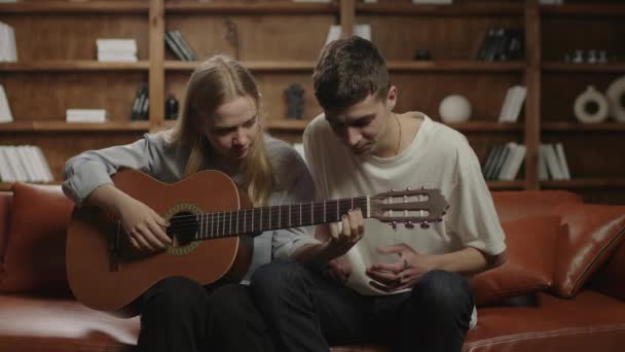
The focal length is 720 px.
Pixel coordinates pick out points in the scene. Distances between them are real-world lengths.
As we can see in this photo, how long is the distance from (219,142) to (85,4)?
2.69 metres

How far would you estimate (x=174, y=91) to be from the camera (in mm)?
4332

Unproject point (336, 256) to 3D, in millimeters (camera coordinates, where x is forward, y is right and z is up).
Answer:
(1689, 57, -190)

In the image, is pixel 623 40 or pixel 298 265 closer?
pixel 298 265

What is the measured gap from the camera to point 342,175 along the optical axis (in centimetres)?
185

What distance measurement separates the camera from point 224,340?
5.27 ft

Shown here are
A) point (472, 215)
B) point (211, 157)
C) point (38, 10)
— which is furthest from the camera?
point (38, 10)

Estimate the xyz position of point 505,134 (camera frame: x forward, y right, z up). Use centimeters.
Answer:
(446, 120, 26)

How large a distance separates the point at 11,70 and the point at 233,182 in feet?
9.77

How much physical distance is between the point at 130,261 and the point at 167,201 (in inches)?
7.1

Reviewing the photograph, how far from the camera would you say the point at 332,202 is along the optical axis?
1.59m

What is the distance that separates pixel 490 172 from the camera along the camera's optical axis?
4289mm

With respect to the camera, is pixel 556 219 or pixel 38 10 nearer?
pixel 556 219

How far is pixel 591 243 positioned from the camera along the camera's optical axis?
2.07 meters

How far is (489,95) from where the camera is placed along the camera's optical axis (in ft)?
14.6

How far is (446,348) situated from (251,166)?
711 mm

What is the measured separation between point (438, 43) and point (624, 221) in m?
2.53

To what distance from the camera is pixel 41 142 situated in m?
4.35

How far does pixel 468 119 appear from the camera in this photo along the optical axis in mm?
4359

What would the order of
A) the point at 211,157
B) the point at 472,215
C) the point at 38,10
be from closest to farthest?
1. the point at 472,215
2. the point at 211,157
3. the point at 38,10

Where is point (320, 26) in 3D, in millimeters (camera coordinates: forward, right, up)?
(4359, 47, 911)

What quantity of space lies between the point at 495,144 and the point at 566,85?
592 mm

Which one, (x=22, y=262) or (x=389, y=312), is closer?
(x=389, y=312)
